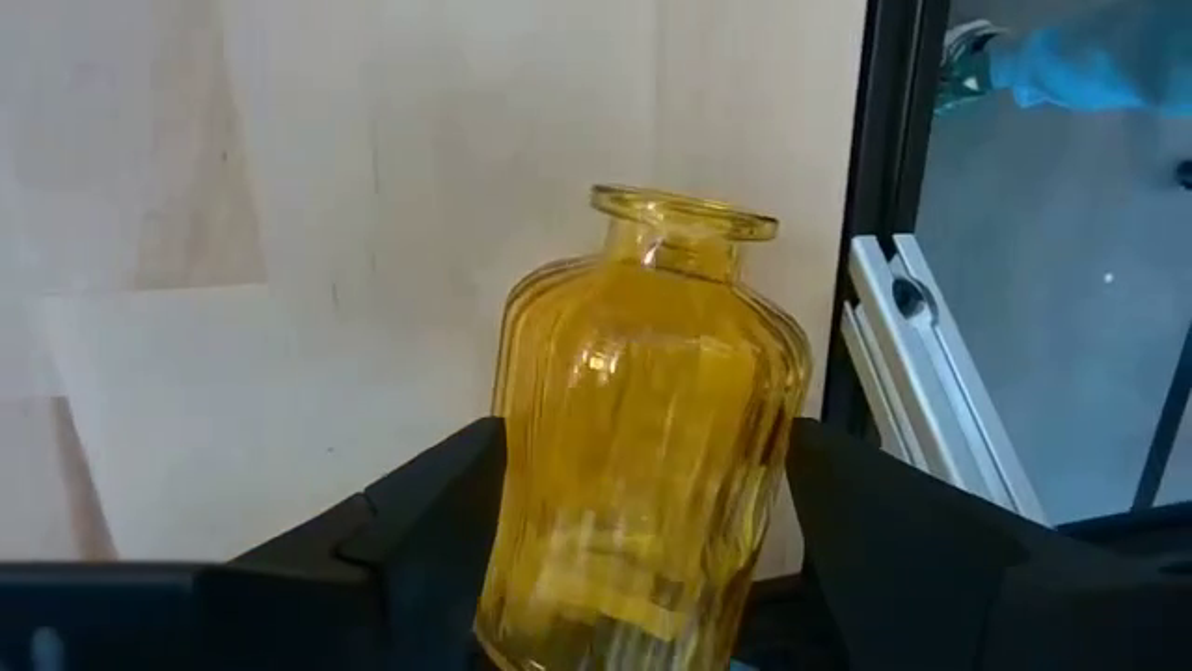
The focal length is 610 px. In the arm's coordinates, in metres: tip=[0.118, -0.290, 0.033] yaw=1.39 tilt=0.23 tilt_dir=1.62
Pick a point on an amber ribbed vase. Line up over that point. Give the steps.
Amber ribbed vase: pixel (641, 410)
Going straight down, the gripper lands at: (655, 446)
Error right in the picture ≈ -0.005 m
Error up in the picture ≈ 0.011 m
Picture right, in the arm's axes = (cos(yaw), sin(yaw)) = (cos(1.39), sin(1.39)) = (0.180, 0.984)
Picture up, in the arm's axes = (-sin(yaw), cos(yaw)) = (-0.984, 0.180)
Move = error right * picture right + error up * picture up = -0.005 * (0.180, 0.984) + 0.011 * (-0.984, 0.180) = (-0.012, -0.003) m
New position = tip + move = (0.118, -0.290) + (-0.012, -0.003) = (0.106, -0.293) m
Length of the move = sqrt((-0.012)^2 + (-0.003)^2) = 0.012 m
Lined up already (within 0.02 m)? 0.012 < 0.02, so yes
